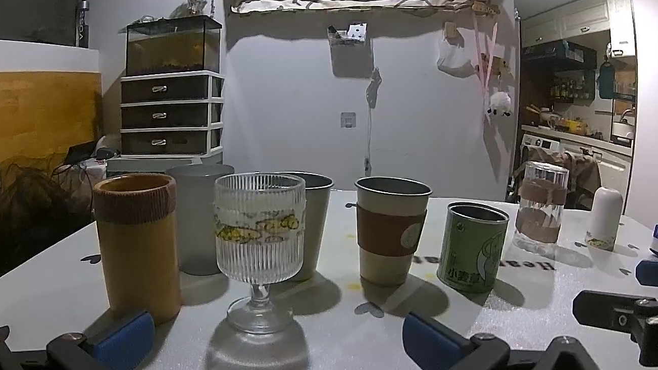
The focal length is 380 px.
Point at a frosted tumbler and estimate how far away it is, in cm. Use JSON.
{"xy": [193, 179], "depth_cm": 36.3}
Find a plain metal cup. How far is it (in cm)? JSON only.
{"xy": [317, 186], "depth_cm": 36.5}
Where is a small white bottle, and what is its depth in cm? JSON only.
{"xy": [603, 209], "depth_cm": 46.5}
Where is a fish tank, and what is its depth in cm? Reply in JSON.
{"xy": [179, 45], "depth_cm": 112.6}
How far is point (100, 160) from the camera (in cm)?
119.9
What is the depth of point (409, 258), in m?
0.379
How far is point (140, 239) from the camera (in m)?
0.280
